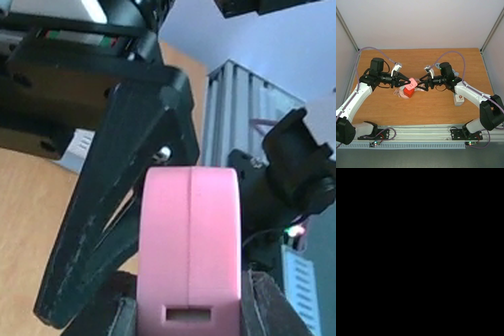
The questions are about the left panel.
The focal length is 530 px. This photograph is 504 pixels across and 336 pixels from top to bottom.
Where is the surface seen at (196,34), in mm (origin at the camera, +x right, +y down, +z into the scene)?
(43, -205, 785)

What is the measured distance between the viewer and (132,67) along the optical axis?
0.181 m

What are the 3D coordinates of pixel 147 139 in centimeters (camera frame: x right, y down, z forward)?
(-0.6, -0.9, 16.9)

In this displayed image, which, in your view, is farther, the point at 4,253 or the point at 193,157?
the point at 4,253

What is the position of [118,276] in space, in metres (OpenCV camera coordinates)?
(-0.008, 0.018, 0.092)

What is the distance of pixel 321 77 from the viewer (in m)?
0.834

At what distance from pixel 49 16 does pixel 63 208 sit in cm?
30.2

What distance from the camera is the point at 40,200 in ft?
1.566

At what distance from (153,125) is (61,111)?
0.228ft

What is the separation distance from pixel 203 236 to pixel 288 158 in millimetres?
440

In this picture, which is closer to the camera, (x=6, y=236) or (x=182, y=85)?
(x=182, y=85)

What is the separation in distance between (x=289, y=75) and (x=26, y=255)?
21.79 inches

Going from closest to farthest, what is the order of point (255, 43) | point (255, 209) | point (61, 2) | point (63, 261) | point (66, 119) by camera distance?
point (63, 261) → point (61, 2) → point (66, 119) → point (255, 209) → point (255, 43)

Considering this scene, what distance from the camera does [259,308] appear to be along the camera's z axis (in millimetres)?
78

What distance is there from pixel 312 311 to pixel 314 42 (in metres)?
0.417

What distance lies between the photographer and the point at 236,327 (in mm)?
84

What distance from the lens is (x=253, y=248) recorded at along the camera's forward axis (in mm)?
562

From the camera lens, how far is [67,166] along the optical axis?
1.678 feet

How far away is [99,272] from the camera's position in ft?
0.594

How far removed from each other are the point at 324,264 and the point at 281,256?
7.8cm

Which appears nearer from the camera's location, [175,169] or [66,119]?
[175,169]

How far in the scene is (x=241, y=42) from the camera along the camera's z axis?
0.801m

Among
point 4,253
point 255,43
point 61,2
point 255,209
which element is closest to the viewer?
point 61,2
